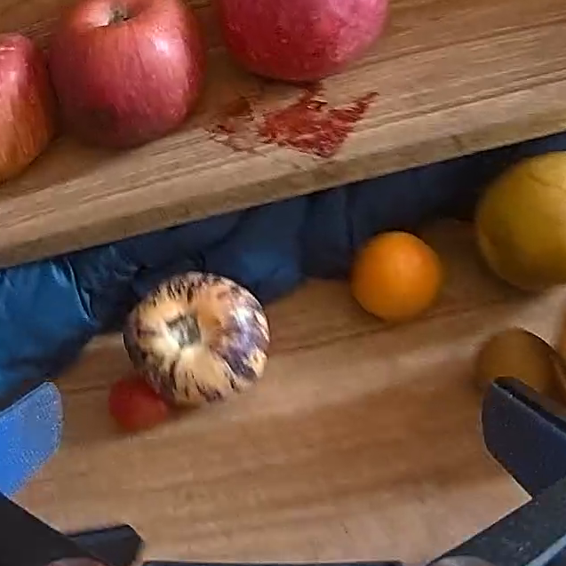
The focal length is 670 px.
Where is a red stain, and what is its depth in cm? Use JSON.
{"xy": [309, 126], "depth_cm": 25.8}
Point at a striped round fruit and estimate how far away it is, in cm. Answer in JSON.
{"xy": [194, 336], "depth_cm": 23.5}
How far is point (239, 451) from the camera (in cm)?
24.1
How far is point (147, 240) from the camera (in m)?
0.27
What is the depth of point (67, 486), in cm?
24.7
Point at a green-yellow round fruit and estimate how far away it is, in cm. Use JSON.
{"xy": [557, 218], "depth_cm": 22.3}
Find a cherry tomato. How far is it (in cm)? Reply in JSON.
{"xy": [136, 403], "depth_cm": 25.0}
